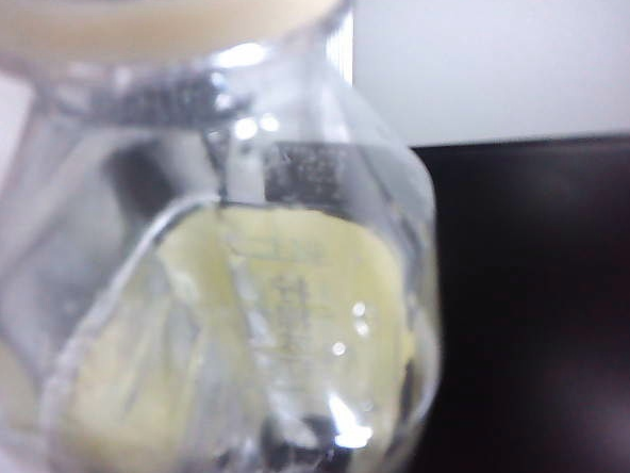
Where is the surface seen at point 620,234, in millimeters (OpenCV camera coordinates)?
(127, -1, 203)

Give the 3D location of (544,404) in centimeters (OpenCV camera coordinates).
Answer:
(9.7, 7.1, 20.6)

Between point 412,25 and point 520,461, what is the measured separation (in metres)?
0.279

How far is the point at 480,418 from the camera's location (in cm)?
21.1

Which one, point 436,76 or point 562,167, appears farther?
point 436,76

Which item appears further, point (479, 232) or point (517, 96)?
point (517, 96)

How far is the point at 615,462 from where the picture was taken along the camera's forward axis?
0.651 feet

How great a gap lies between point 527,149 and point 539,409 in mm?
112

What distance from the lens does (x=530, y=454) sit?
20.6cm

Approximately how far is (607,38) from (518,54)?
53mm

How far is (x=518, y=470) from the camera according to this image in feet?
0.678

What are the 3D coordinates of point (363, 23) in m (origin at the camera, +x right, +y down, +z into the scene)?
(0.035, -0.152, 0.350)

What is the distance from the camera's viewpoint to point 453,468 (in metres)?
0.213

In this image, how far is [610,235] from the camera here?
0.204 m

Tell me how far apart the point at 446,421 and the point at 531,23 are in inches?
10.27

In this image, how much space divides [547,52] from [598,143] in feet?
0.466

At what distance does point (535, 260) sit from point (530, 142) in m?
0.052

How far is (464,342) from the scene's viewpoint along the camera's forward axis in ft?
0.706

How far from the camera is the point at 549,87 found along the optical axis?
319 mm

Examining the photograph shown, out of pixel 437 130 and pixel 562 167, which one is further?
pixel 437 130

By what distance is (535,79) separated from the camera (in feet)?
1.055
